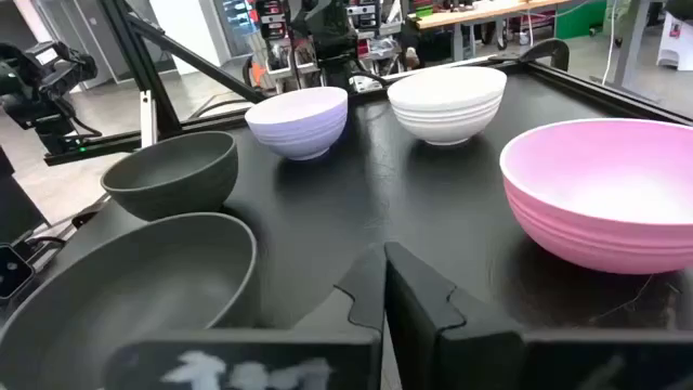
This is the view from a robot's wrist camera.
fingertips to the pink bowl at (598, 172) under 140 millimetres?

No

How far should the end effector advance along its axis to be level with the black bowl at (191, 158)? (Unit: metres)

0.356 metres

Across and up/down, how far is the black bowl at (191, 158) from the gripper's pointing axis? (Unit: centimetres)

Left: 22.2 centimetres, then down: 6.1 centimetres

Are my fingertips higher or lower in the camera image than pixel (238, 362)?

Higher

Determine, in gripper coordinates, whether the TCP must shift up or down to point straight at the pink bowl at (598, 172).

Down

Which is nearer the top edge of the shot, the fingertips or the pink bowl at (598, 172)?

The pink bowl at (598, 172)

